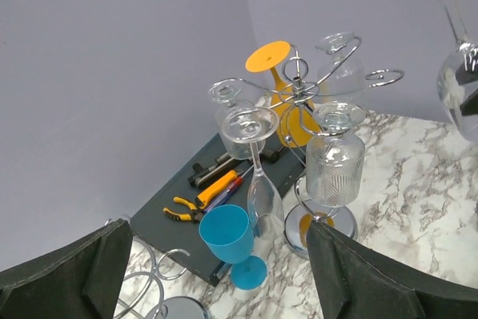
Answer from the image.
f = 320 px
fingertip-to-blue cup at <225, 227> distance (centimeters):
41
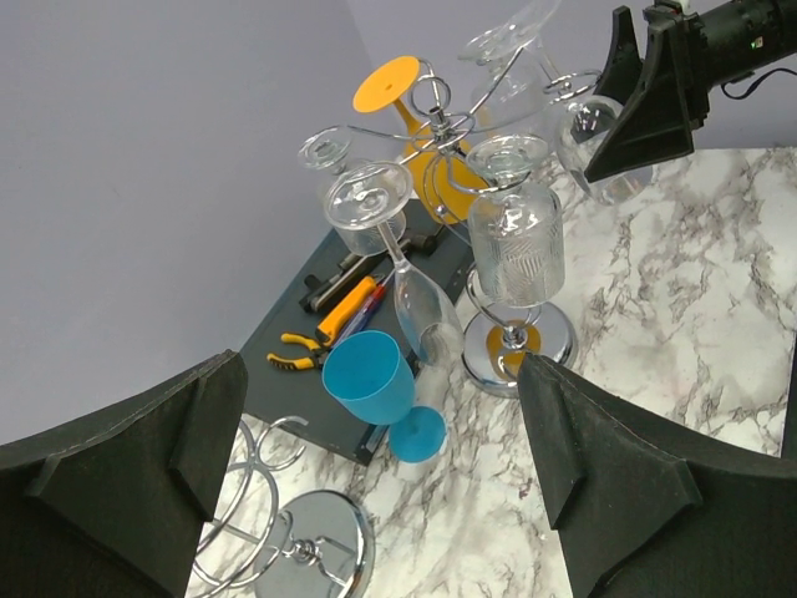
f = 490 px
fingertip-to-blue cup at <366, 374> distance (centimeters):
40
